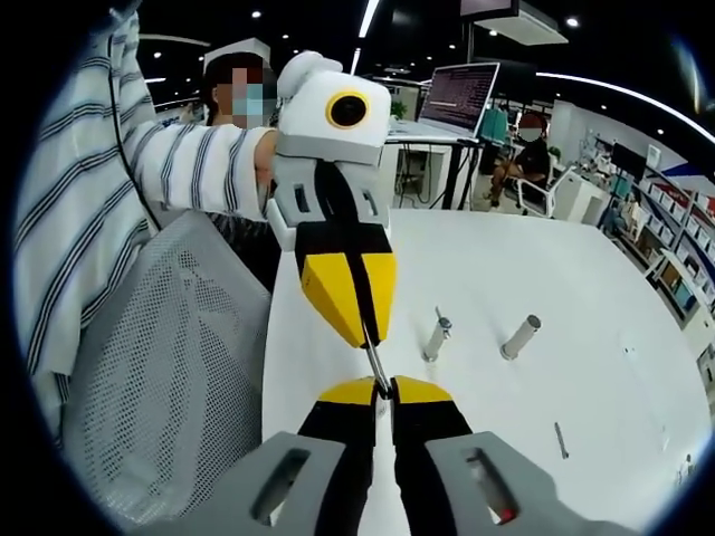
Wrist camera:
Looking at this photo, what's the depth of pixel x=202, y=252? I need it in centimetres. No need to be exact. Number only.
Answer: 22
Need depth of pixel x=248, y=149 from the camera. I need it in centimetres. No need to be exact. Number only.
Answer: 18
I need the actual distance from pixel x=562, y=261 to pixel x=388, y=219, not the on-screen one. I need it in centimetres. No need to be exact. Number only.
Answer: 53
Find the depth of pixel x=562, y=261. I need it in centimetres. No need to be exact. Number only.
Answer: 43
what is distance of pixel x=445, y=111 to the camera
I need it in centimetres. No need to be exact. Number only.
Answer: 59
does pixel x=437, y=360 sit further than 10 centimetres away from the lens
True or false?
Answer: True.
